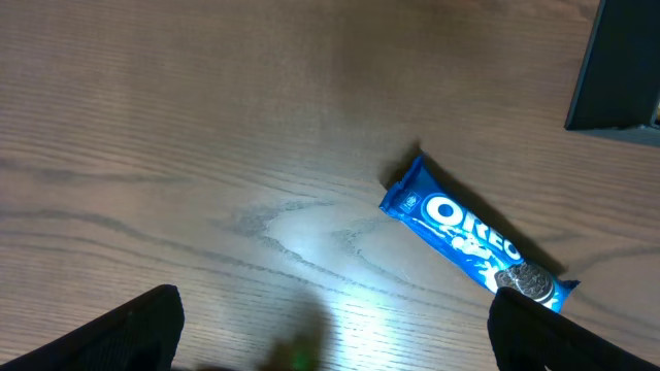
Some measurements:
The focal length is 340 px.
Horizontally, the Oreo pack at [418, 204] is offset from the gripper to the right.
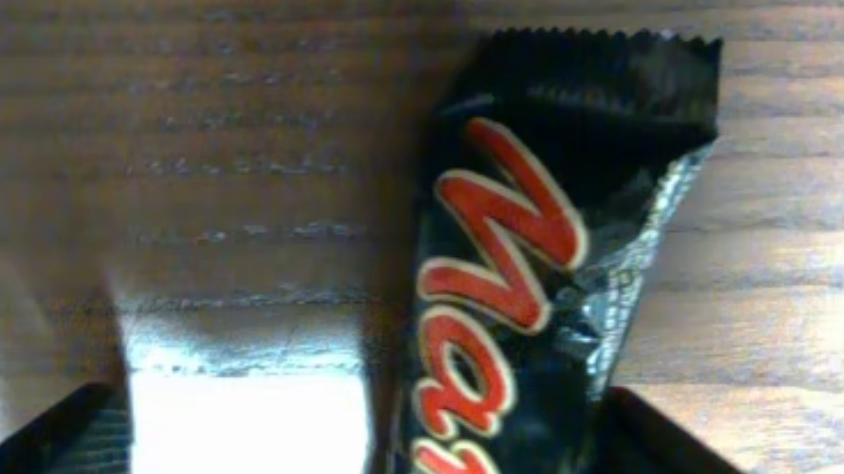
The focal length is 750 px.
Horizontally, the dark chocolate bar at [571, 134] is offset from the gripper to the right.
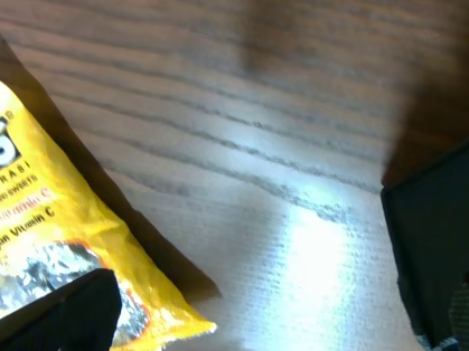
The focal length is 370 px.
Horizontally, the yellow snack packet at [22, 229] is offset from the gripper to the left.
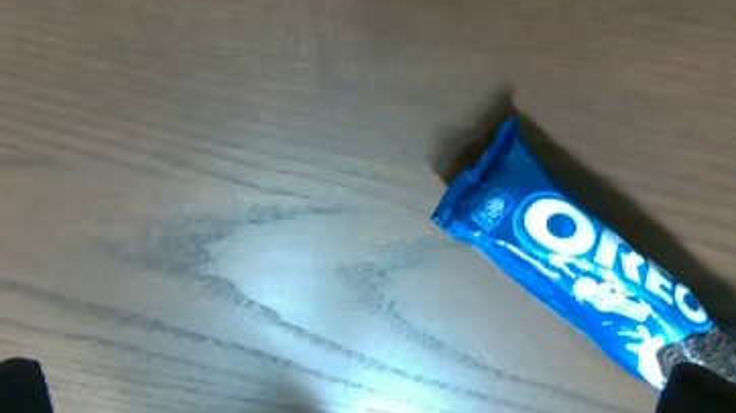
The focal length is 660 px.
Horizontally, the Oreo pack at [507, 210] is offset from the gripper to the right.
